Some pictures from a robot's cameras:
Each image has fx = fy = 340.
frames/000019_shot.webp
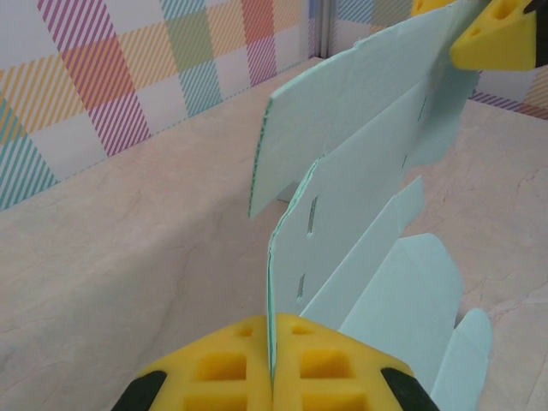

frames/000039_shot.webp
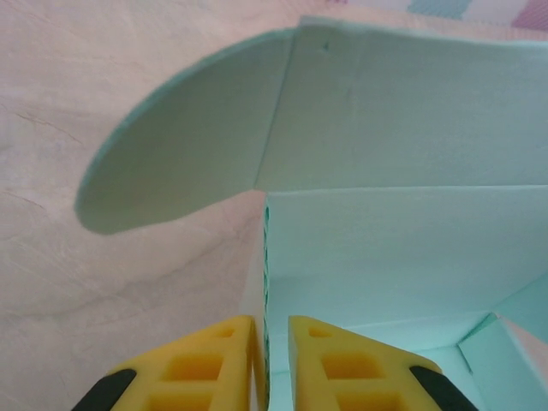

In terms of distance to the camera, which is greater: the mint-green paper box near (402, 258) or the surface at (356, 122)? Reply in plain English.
The mint-green paper box near (402, 258), by depth.
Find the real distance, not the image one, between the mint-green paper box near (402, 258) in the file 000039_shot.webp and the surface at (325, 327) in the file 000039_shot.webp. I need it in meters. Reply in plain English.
0.062 metres or so.
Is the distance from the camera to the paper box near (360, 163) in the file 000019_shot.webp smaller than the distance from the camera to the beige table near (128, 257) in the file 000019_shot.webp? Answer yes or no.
yes
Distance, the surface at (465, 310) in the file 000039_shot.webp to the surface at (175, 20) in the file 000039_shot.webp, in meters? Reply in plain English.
I get 0.339 metres.
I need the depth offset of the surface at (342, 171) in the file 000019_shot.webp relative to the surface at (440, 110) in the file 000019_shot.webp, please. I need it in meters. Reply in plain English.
Around -0.092 metres, I think.
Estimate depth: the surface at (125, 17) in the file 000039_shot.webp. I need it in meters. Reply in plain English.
Looks like 0.312 metres.
